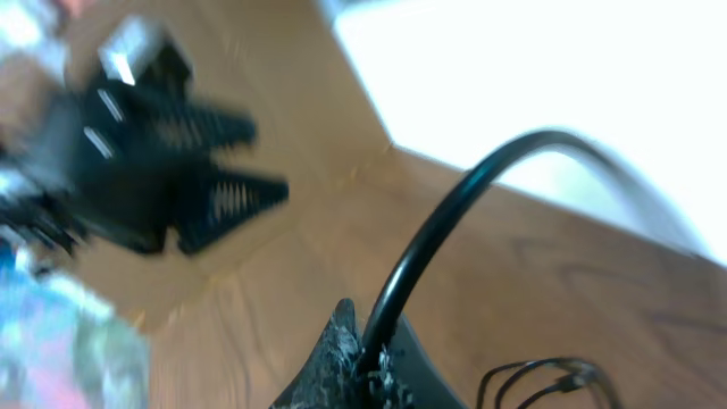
d(pixel (274,46), pixel (390,309)) (inches):
33.4
pixel (688,83) camera distance (inches):
13.2
Euclidean distance pixel (163,369) to pixel (621,368) (inches):
32.6
